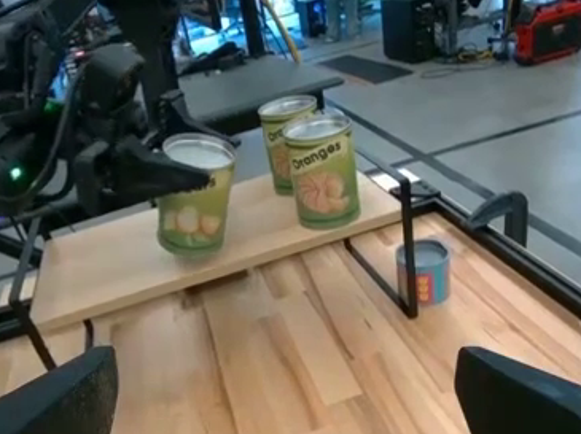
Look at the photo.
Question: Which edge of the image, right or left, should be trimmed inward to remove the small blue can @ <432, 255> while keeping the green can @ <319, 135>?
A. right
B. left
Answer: A

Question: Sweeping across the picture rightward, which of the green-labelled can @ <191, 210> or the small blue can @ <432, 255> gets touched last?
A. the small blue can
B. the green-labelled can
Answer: A

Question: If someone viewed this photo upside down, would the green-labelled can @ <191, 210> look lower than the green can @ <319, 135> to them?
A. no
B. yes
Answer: A

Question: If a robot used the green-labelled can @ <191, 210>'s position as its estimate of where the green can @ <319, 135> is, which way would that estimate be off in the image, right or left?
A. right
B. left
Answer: B

